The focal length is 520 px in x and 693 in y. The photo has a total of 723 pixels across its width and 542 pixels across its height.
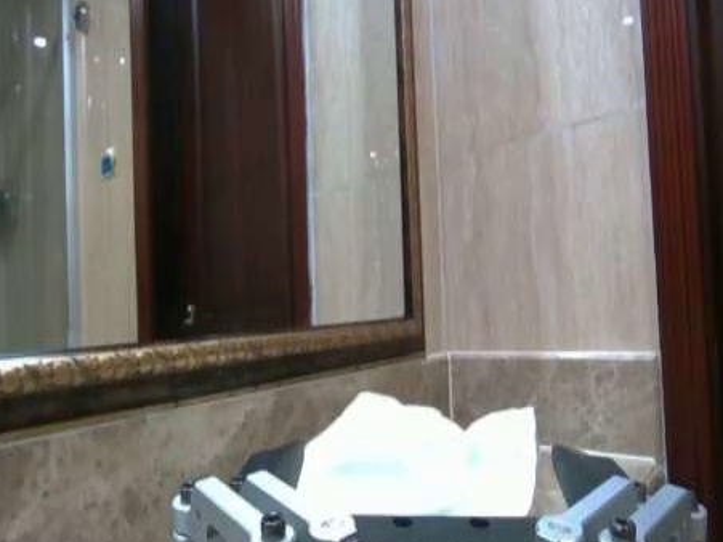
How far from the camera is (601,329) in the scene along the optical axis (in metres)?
0.820

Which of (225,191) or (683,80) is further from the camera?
(225,191)

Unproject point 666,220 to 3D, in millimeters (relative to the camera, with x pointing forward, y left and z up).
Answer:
(740, -449, 56)

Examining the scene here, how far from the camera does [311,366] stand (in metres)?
0.725

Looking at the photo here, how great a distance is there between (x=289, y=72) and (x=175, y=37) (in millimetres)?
752

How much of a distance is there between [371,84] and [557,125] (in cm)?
43.6

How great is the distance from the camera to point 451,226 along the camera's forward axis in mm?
1016

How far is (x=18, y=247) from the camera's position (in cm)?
219.6

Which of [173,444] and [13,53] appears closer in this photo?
[173,444]

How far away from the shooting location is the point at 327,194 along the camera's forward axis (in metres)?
1.228

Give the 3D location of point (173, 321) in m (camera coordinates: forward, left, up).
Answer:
(1.741, 0.602, -0.123)

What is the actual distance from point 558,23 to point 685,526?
0.878 metres

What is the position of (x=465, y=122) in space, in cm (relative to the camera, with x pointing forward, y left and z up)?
(100.7, -20.2, 21.4)

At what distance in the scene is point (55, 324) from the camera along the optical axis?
7.007ft

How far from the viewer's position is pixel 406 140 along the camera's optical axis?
0.930 metres

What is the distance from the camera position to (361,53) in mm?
1179

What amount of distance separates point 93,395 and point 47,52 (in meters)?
2.092

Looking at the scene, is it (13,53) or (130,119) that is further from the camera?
(13,53)

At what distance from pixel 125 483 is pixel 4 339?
76.76 inches

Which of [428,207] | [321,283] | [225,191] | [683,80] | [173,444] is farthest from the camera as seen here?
[225,191]

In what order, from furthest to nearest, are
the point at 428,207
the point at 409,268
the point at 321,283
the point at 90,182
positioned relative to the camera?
1. the point at 90,182
2. the point at 321,283
3. the point at 428,207
4. the point at 409,268

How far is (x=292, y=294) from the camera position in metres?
1.288

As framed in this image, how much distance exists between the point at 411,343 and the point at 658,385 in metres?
0.389
